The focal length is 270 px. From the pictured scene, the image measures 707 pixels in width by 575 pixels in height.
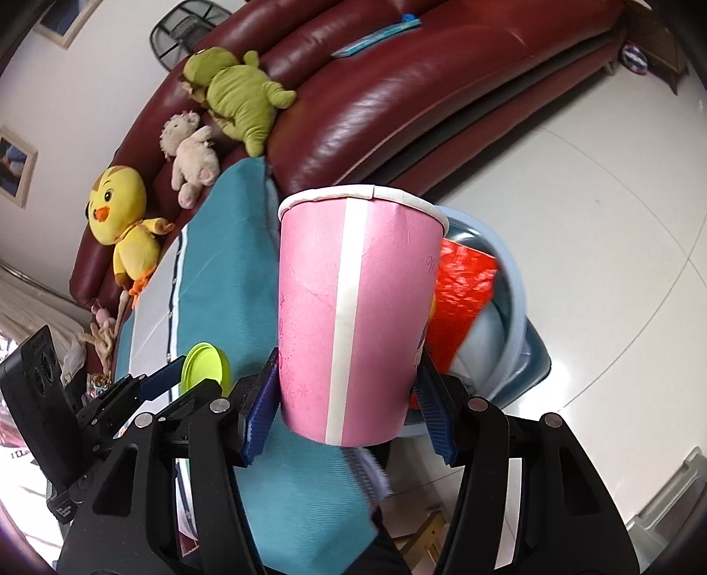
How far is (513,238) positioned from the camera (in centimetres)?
61.2

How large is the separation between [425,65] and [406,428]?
0.65m

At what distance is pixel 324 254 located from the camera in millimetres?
80

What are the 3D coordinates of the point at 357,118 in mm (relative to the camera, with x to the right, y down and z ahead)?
(16, -342, 481)

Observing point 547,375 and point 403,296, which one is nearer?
point 403,296

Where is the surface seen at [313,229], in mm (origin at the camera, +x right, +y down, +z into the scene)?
(-11, -17, 81)

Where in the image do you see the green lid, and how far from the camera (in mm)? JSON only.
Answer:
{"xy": [206, 365], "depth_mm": 182}

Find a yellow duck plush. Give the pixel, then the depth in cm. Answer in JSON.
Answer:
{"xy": [126, 226], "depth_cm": 77.6}

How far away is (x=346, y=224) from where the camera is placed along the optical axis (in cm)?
7.7

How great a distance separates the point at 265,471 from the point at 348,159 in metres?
0.53

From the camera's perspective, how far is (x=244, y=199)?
1.313 ft

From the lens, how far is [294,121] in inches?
23.70

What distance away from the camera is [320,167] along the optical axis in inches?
20.37

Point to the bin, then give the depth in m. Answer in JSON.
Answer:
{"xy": [513, 310], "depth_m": 0.188}

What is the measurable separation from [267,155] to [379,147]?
30.7 centimetres

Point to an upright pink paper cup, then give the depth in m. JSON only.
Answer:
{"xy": [354, 319], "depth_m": 0.080}

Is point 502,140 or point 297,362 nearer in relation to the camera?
point 297,362

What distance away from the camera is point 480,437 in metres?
0.06

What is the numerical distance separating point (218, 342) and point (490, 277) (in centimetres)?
30.4

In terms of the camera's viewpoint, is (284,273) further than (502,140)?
No

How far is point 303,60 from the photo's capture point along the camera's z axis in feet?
2.33
